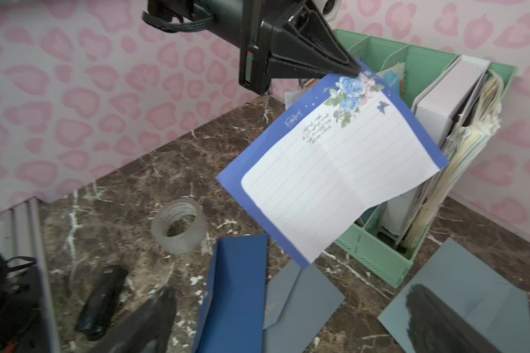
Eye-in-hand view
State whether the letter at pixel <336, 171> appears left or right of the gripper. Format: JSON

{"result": "right"}

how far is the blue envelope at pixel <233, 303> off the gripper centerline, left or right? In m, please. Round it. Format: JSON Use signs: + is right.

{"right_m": -0.10}

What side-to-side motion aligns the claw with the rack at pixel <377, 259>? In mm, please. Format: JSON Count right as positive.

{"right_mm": 143}

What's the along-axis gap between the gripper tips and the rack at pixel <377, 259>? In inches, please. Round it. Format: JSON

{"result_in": 9}

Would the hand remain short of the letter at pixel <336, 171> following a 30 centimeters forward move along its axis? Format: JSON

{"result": false}

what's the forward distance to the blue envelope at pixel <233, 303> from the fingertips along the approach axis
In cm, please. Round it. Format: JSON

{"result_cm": 20}

